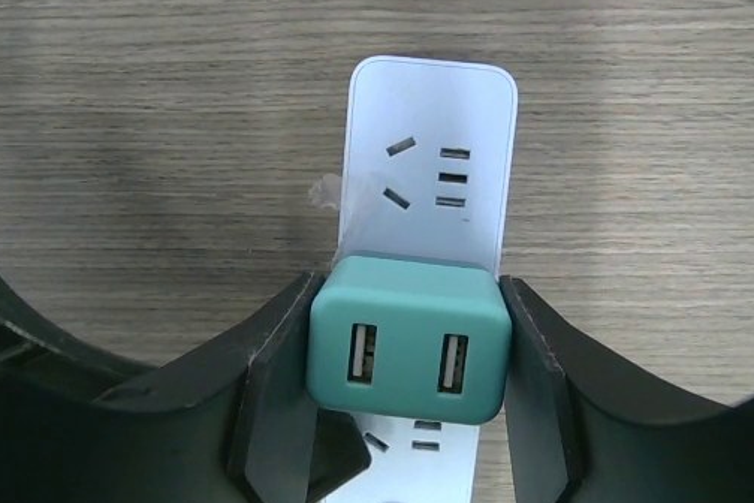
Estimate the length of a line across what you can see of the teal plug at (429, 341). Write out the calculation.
True size ≈ 4.0 cm
Edge pixels: (310, 328), (509, 350)
Size in pixels = √((509 − 310)² + (350 − 328)²) = 200 px
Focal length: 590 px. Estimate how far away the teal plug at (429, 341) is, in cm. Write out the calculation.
Depth = focal length × true size / size in pixels = 590 × 4.0 / 200 = 11.8 cm
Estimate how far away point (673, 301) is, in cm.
18.2
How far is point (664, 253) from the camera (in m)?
0.180
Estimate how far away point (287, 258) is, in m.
0.190
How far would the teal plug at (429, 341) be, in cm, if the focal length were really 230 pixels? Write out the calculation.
Depth = focal length × true size / size in pixels = 230 × 4.0 / 200 = 4.6 cm
